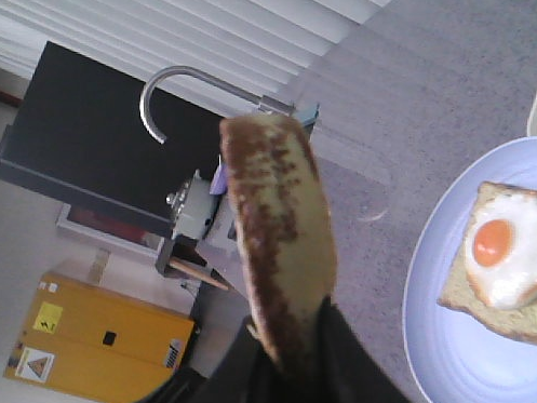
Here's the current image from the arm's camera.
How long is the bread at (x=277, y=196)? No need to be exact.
5 cm.
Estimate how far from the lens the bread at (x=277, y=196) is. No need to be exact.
10 cm.
